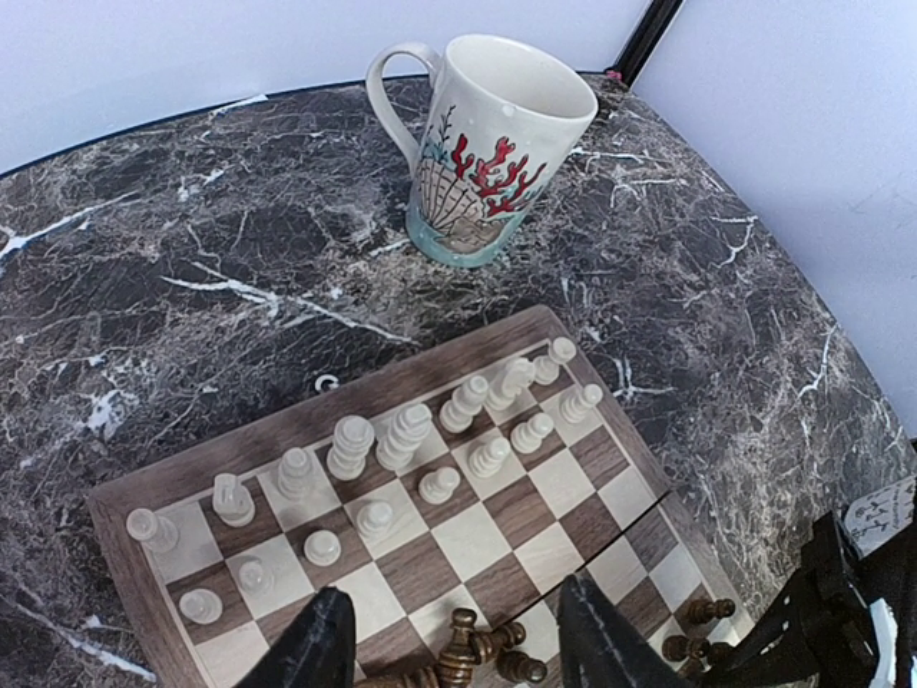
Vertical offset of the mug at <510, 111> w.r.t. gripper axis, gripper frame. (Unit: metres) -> About 0.102 m up.
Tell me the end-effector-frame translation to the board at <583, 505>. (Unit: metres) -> Move 0.071 m right, 0.093 m down and 0.131 m forward.
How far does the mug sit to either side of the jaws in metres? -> About 0.029 m right.
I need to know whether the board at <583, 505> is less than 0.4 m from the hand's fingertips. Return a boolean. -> True
